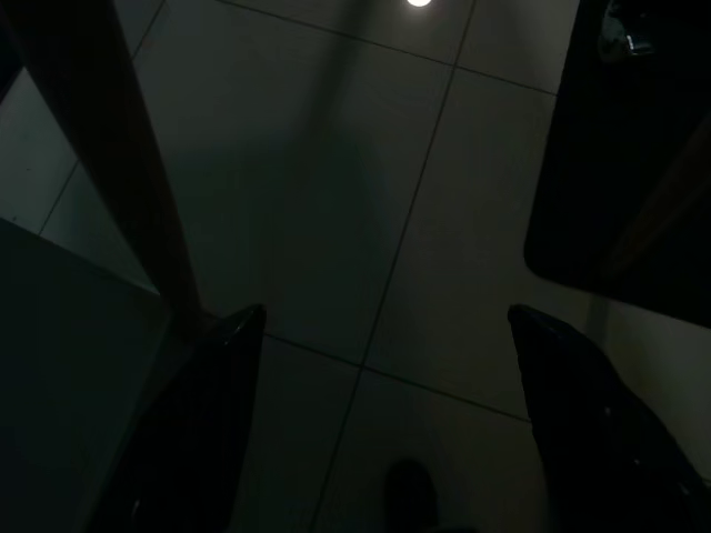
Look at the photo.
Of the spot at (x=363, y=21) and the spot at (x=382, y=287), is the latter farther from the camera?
No
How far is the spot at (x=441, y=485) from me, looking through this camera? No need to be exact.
Looks like 0.62 m.
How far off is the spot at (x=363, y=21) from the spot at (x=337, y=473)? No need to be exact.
~0.81 m
